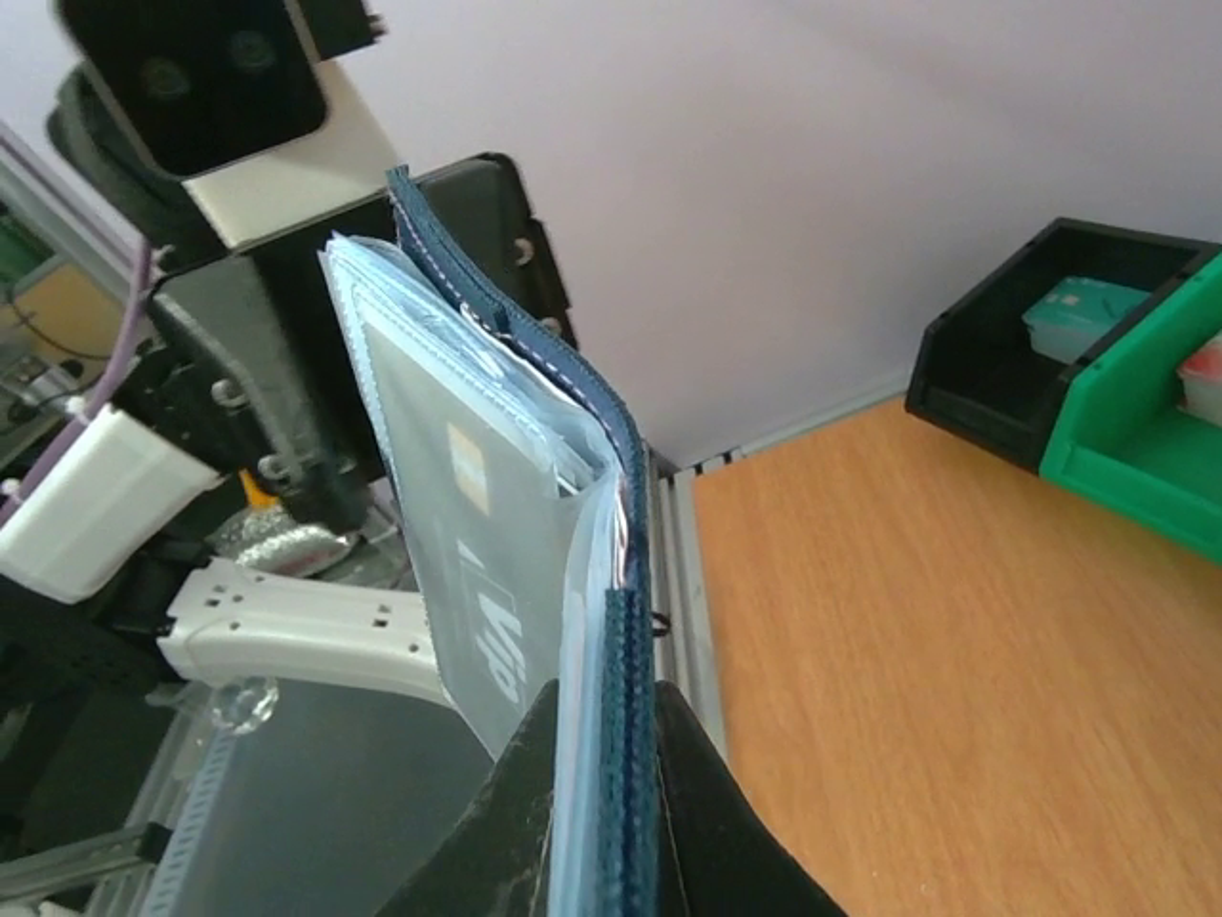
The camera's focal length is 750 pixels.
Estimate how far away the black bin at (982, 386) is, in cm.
53.8
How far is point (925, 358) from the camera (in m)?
0.557
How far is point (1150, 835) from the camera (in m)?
0.355
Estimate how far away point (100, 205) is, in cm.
60.3
